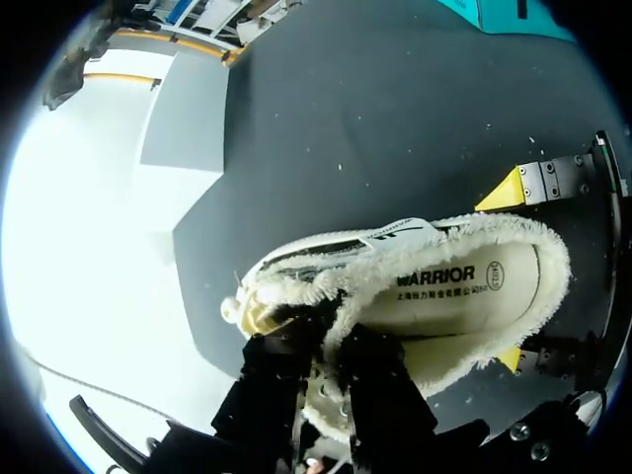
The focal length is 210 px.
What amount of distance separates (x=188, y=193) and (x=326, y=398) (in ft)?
1.230

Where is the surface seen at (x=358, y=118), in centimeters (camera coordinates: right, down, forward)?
(3.2, -11.0, 15.8)

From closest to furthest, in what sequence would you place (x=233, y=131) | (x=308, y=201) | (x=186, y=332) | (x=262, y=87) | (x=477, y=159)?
(x=477, y=159) → (x=308, y=201) → (x=262, y=87) → (x=233, y=131) → (x=186, y=332)

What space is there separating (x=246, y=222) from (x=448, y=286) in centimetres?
23.6

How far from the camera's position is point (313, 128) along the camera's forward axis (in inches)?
7.39

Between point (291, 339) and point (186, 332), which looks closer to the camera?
point (291, 339)

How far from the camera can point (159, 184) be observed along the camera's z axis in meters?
0.243

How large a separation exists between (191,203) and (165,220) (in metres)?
0.122

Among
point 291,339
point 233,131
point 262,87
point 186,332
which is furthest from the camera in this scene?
point 186,332

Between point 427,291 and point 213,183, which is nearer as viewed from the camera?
point 427,291

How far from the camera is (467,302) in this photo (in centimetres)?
9.9

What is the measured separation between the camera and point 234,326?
30.1 cm

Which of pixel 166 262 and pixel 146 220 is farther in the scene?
pixel 166 262

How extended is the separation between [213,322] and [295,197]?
0.314 meters

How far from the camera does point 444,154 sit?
12.1cm

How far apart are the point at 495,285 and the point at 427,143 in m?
0.109

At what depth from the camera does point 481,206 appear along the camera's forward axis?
92 millimetres

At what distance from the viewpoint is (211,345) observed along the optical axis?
0.386 meters

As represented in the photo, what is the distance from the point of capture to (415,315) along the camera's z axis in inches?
4.67

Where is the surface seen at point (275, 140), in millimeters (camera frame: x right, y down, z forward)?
(-55, -120, 221)

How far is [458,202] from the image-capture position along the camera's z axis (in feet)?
0.392

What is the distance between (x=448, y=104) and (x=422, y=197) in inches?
3.22

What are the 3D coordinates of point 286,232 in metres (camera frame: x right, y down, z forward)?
(-0.036, -0.011, 0.214)
